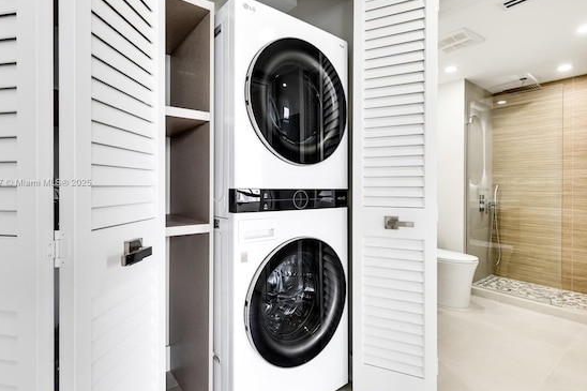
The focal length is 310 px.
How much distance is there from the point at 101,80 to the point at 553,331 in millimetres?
3333

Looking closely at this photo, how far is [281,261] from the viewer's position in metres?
1.41

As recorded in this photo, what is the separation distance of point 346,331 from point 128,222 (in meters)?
1.29

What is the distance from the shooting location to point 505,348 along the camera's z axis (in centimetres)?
221

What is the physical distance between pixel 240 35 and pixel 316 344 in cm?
142

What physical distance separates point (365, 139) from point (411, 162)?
10.1 inches

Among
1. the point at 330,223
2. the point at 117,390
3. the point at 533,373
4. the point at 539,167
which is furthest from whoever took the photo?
the point at 539,167

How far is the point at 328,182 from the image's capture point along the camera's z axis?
1.57m

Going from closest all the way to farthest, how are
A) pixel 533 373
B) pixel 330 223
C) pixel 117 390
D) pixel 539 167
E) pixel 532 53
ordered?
1. pixel 117 390
2. pixel 330 223
3. pixel 533 373
4. pixel 532 53
5. pixel 539 167

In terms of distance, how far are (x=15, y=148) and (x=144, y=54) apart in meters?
0.42

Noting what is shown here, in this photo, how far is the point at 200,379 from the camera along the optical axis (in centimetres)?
144

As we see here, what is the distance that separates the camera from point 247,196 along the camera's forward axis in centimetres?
129

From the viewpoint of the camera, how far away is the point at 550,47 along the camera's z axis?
2518 mm

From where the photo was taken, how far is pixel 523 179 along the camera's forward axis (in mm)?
3162

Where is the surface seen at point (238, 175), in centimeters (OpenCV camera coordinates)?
(-22, -8, 127)

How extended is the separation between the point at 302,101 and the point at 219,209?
629 mm

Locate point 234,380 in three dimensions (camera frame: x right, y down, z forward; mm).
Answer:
(-238, 741, 1290)

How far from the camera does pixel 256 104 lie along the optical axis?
4.26 ft

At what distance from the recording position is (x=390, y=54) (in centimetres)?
151

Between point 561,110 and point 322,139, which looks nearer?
point 322,139

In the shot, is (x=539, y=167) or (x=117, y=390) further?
(x=539, y=167)

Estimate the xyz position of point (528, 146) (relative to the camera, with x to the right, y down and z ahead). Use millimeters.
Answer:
(2385, -503, 3132)
